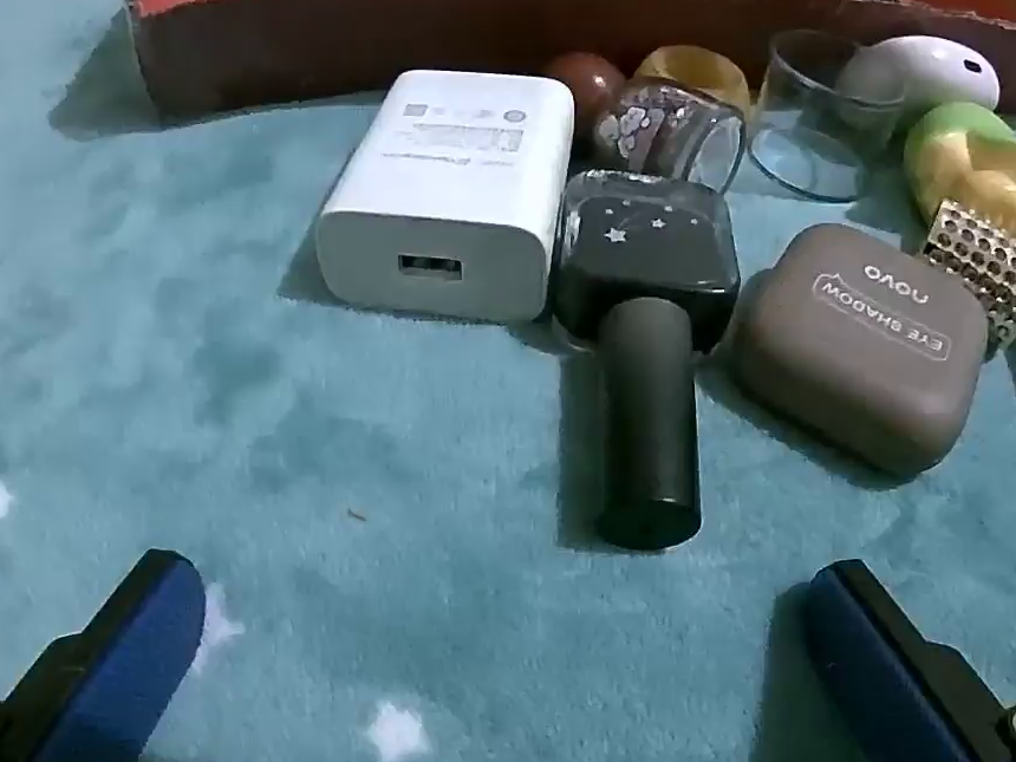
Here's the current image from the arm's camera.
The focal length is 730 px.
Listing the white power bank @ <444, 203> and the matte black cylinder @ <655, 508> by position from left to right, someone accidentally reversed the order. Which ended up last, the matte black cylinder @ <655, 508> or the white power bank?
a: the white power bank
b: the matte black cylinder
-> a
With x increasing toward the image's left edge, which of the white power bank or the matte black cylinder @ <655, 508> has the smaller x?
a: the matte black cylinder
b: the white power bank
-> a
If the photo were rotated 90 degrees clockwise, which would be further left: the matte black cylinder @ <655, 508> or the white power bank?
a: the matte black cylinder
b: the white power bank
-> a
